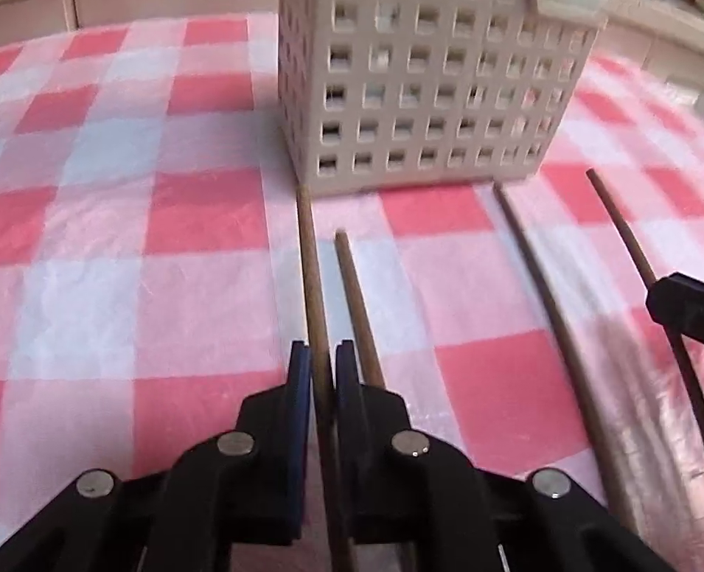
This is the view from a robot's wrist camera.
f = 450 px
Is the camera closer to the point at 21,133 than to the point at 376,19? Reply YES or NO.
Answer:
NO
Depth of the point at 388,494 from the viewer?
Answer:
0.072 m
The point at 663,49 or the point at 672,263: which one is nearer the camera?
Answer:
the point at 672,263
camera to the point at 539,298 distance pls
Answer:
0.198 m
Next, the distance between the point at 21,133 and the point at 539,298.
Answer:
0.319 m
In the actual world, the point at 388,494 is how far from the point at 672,263?
Answer:
0.252 m
What's the range from the camera to the point at 544,48?
Answer:
0.174 m
How far from the point at 544,48 is the point at 376,19?
Answer:
0.085 m
